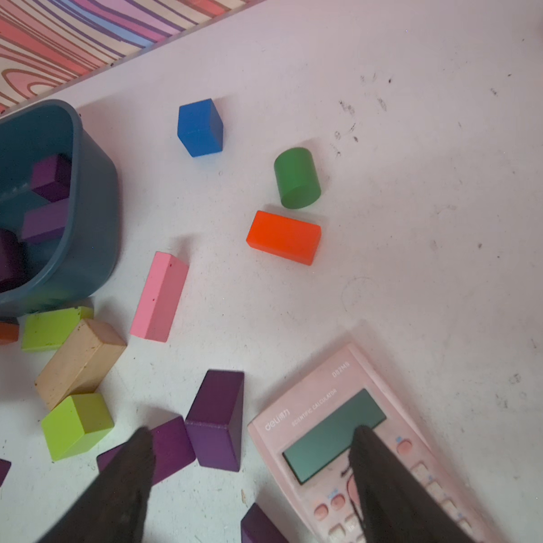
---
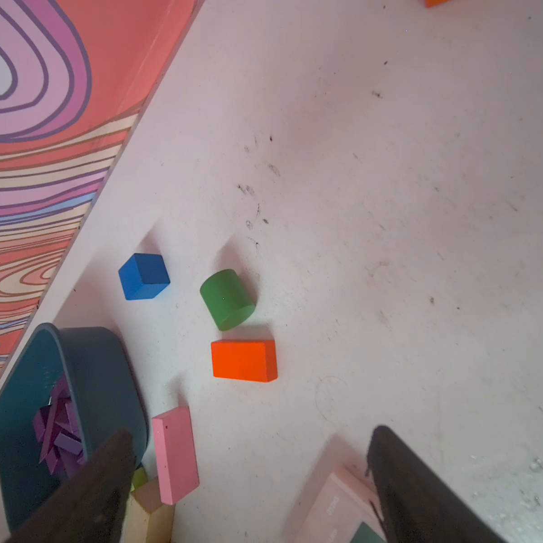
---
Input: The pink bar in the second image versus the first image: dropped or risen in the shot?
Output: dropped
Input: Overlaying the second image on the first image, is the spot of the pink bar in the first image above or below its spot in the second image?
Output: above
